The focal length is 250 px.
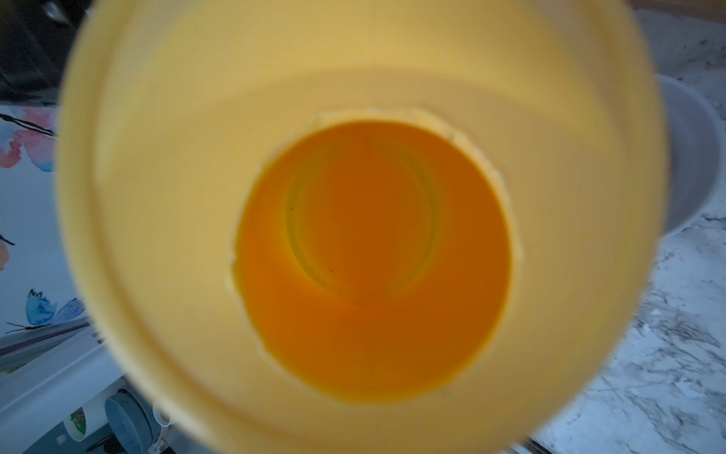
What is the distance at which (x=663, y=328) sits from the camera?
0.283 metres

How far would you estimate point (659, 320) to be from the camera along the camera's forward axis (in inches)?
11.13

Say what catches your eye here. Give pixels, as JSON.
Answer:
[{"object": "watering can", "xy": [165, 196]}]

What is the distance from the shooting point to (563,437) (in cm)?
32.1

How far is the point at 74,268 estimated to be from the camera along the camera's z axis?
0.066 m

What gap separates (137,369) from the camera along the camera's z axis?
62mm

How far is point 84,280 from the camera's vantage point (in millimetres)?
66
